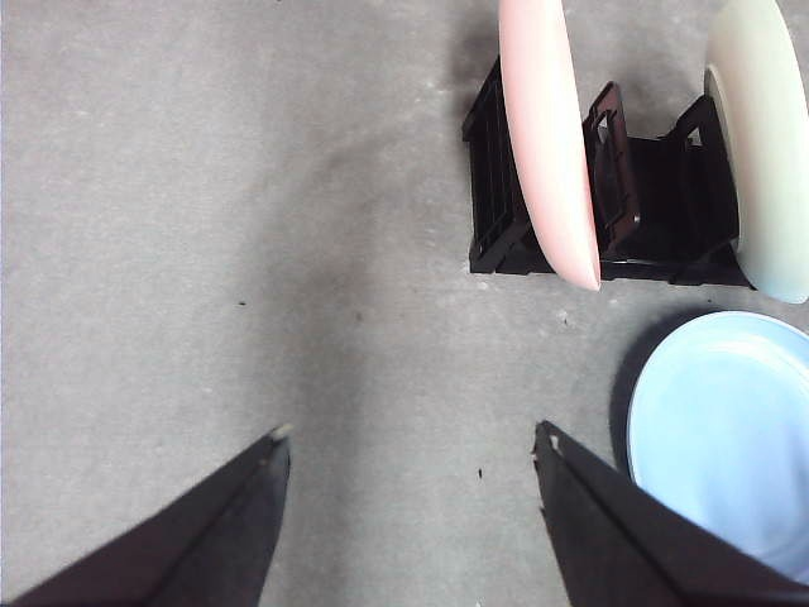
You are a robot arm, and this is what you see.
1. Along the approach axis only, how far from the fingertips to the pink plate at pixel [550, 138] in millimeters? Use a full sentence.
Looking down the gripper's axis, the fingertips are behind the pink plate at pixel [550, 138] by 181mm.
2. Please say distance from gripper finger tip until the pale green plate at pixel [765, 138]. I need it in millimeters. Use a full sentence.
From the fingertips, the distance to the pale green plate at pixel [765, 138] comes to 278mm.
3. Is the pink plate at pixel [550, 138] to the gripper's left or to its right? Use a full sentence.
Measured against the claw, the pink plate at pixel [550, 138] lies right.
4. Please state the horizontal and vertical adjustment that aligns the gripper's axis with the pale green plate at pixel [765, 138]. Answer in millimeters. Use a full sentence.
To line the gripper up with the pale green plate at pixel [765, 138] in its own frame, it should move 181mm to the right and 47mm up.
